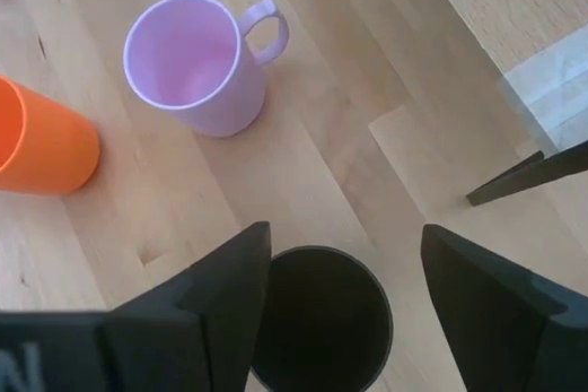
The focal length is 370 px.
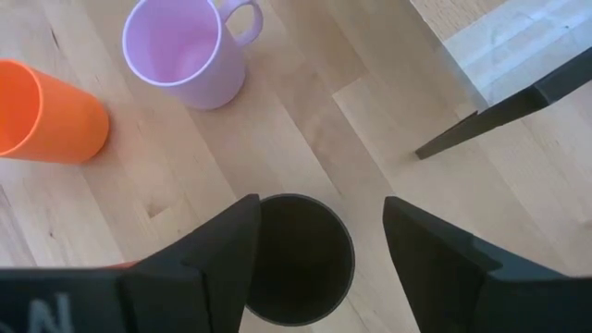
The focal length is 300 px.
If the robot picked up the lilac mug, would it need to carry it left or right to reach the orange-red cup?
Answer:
left
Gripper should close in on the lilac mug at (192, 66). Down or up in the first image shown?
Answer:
up
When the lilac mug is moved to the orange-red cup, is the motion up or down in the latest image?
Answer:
down
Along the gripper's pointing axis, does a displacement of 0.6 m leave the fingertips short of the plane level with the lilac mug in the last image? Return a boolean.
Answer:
false
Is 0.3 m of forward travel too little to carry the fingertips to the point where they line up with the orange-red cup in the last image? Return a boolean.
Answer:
false
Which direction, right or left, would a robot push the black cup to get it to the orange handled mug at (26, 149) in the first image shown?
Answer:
left
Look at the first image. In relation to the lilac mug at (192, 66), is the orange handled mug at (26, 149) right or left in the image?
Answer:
left
